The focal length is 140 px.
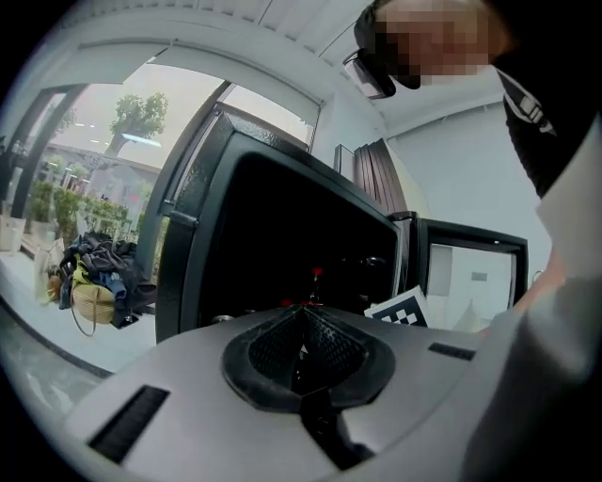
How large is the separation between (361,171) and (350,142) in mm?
471

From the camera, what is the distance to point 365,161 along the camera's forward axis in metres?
0.872

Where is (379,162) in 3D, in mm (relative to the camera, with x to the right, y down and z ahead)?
(482, -481, 767)

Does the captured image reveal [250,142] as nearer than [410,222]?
Yes

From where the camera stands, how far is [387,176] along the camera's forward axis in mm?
706

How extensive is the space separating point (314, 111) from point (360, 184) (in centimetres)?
106.2

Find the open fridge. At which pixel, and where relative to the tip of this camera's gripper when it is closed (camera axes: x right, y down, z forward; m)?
(188, 254), offset (-0.094, -0.042, -0.020)

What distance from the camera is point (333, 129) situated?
1017 mm

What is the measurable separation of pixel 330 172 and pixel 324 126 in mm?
1321

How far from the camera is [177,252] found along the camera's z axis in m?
0.085

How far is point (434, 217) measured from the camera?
3.601ft

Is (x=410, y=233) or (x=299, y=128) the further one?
(x=299, y=128)

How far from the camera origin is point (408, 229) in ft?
0.859

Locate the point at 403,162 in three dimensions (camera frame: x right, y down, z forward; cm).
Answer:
(126.1, -96.4, 144.3)

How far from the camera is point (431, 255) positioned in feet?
0.777

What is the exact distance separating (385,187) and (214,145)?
837 mm

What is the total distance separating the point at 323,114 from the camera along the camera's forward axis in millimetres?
1178

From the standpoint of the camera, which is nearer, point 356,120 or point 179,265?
point 179,265
